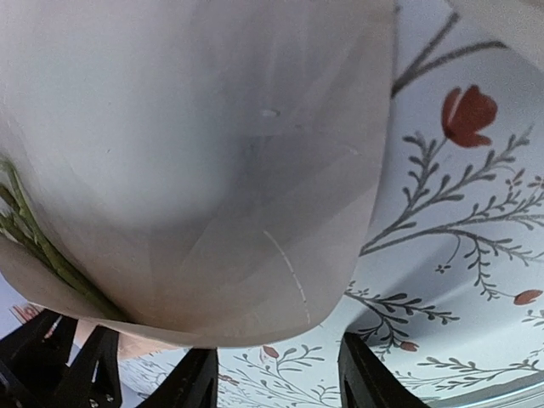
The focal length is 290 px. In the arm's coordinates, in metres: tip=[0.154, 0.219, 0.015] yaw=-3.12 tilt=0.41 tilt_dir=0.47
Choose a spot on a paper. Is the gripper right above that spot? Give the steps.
Paper: at (193, 144)
Where the gripper would land: (281, 341)
Error right in the picture ≈ -0.025 m
Error up in the picture ≈ 0.070 m
Picture right, in the arm's axes = (cos(yaw), sin(yaw)) = (cos(-3.12), sin(-3.12)) = (-1.000, -0.022)
Picture up, in the arm's axes = (-sin(yaw), cos(yaw)) = (0.022, -1.000)
Move = error right × picture right + error up × picture up = -0.025 × (-1.000, -0.022) + 0.070 × (0.022, -1.000) = (0.027, -0.069) m
Target = tip + move = (0.154, 0.219) + (0.027, -0.069) = (0.181, 0.150) m
Distance to move = √(0.027² + (-0.069)²) = 0.074 m
Lined up (within 0.02 m)? 0.074 ≥ 0.02, so no
